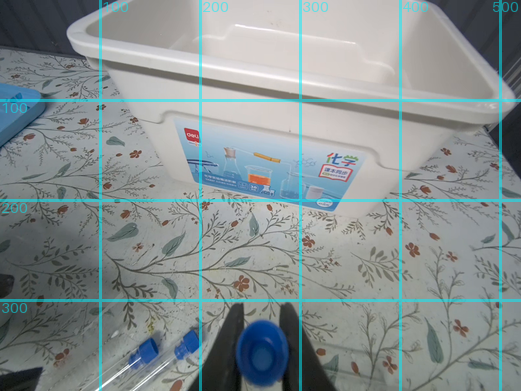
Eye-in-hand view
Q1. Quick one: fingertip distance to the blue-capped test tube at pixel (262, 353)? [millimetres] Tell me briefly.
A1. 25 mm in a straight line.

